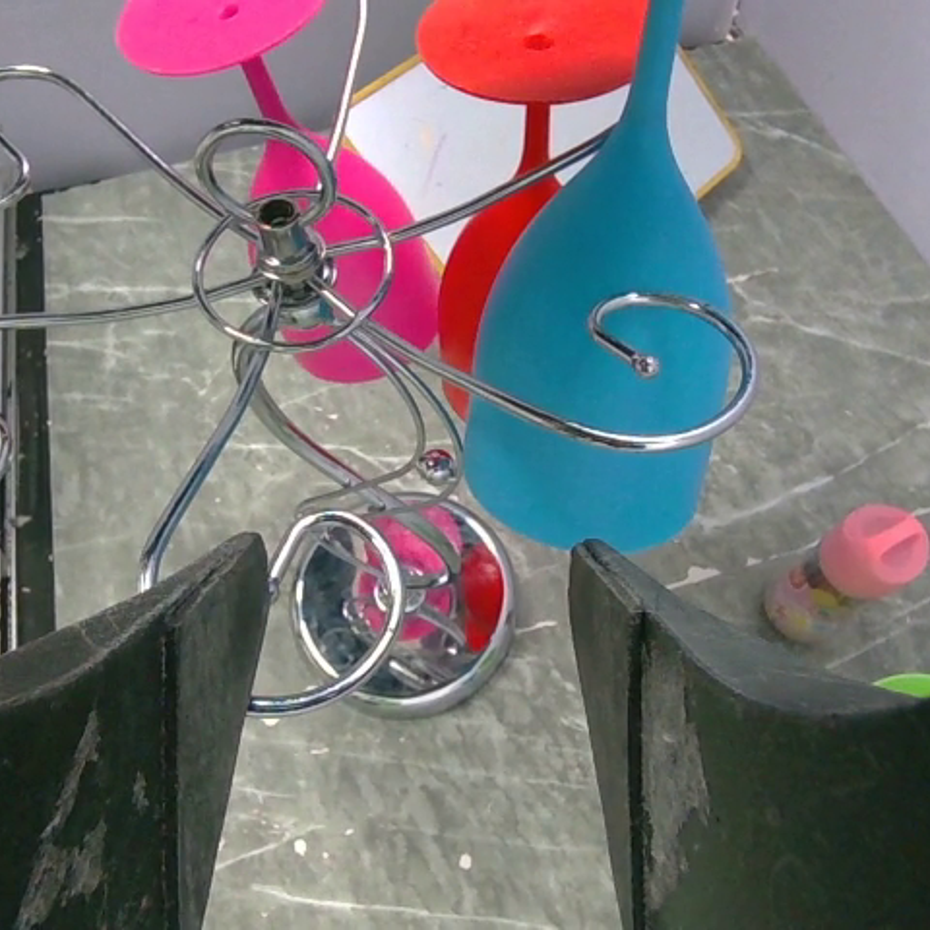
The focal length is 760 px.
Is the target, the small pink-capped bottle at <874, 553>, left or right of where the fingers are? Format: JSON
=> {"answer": "right"}
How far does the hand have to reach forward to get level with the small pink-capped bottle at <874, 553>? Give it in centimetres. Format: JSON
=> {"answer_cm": 11.6}
